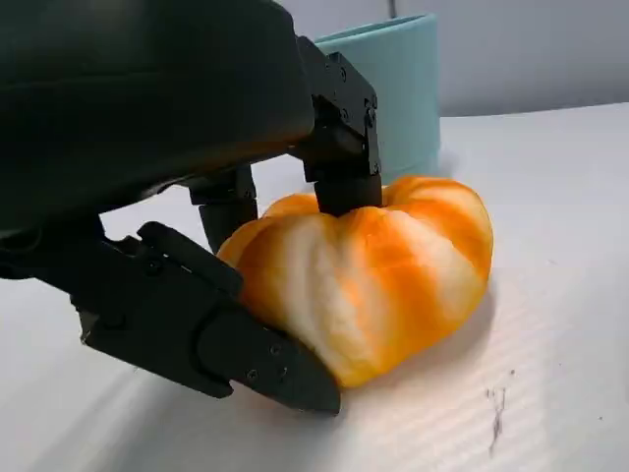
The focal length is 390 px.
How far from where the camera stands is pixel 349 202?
136 millimetres

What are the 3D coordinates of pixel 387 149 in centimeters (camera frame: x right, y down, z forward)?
(3.7, -4.8, 21.3)

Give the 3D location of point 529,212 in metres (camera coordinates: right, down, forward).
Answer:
(0.106, -0.013, 0.195)

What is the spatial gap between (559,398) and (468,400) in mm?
25

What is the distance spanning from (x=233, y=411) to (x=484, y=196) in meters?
0.172

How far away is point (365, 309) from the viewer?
108 mm

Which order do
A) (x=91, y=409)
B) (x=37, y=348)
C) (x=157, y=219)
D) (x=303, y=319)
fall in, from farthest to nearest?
(x=157, y=219), (x=37, y=348), (x=91, y=409), (x=303, y=319)

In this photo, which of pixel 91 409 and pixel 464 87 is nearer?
pixel 91 409

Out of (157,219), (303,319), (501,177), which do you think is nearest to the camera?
(303,319)

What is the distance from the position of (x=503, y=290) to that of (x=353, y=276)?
3.00 inches

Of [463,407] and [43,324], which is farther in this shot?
[43,324]

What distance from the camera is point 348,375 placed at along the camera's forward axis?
0.110 metres

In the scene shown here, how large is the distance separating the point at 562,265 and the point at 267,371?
0.130 metres

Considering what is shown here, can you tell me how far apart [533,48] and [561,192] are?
20.1cm

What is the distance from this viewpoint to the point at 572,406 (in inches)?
4.25

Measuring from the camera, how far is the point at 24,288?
25.8 centimetres

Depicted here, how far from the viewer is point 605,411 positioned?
105 mm

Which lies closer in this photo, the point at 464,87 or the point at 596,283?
the point at 596,283

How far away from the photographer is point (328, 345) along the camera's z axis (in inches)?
4.20

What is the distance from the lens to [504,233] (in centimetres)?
18.5

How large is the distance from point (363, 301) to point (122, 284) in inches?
2.42

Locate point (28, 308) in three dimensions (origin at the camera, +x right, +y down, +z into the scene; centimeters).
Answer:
(-17.6, 4.3, 23.2)

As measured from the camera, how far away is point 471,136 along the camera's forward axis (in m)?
0.304
